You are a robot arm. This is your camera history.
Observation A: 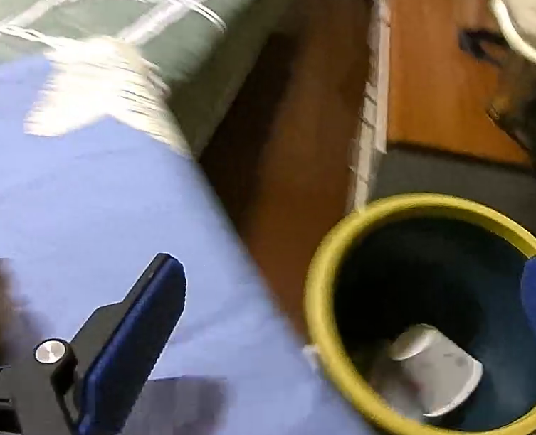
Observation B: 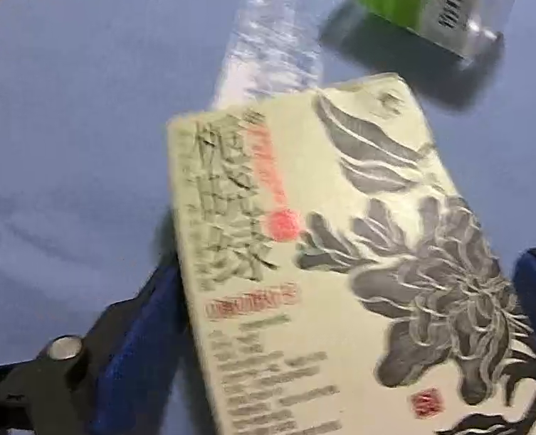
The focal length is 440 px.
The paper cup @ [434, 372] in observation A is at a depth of 41.6 cm.
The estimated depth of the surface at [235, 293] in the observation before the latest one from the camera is 26.7 cm.
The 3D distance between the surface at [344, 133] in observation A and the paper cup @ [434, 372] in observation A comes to 134.7 cm.
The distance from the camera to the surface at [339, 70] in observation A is 197.0 cm.
